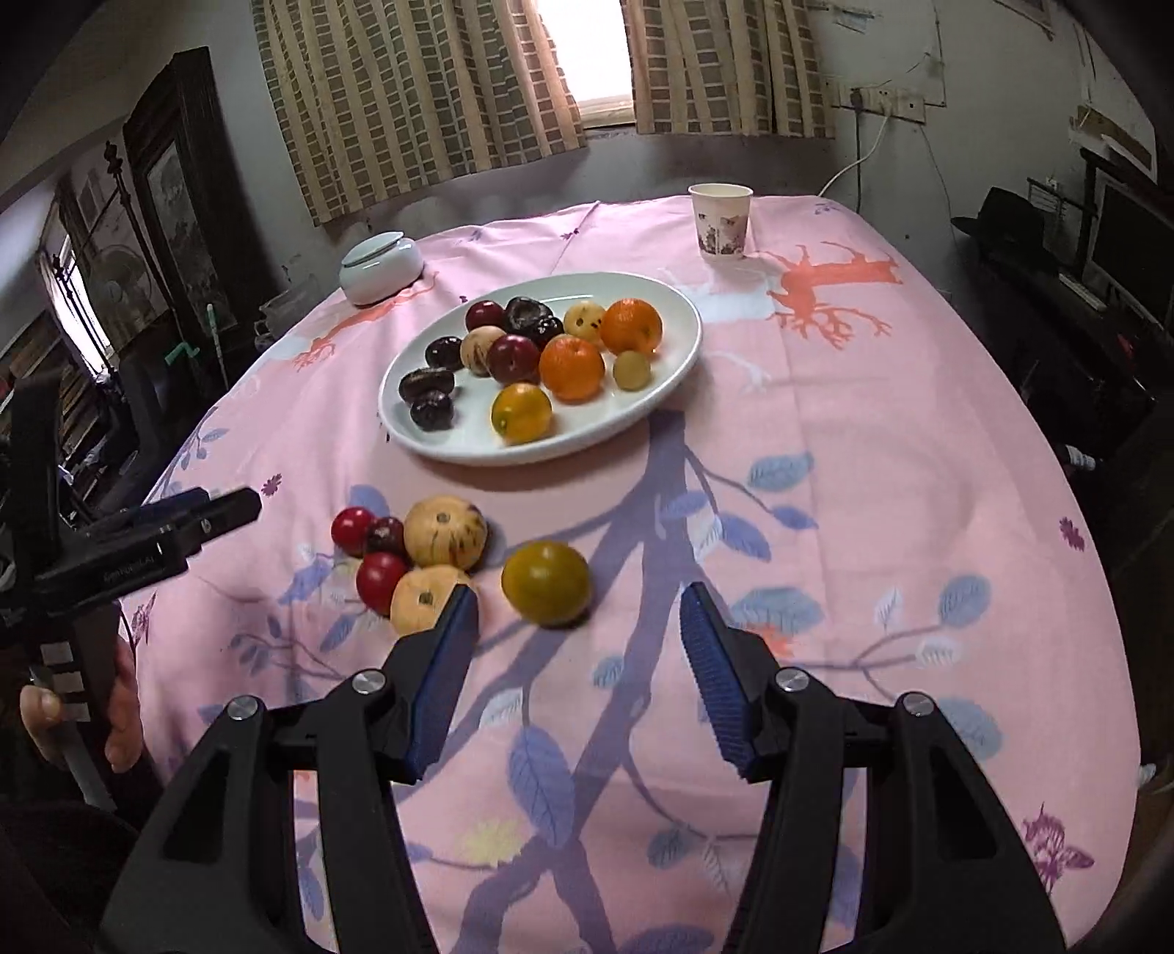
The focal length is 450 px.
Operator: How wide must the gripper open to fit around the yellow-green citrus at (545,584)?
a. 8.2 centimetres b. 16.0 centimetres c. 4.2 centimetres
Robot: c
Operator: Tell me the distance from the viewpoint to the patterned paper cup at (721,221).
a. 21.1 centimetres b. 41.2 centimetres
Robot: b
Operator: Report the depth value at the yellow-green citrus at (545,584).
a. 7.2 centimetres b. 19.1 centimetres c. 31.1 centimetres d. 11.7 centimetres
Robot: b
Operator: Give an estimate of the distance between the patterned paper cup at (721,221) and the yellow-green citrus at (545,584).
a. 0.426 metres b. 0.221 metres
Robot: a
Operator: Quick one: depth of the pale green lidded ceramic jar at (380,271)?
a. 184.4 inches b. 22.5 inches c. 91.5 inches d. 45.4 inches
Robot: b
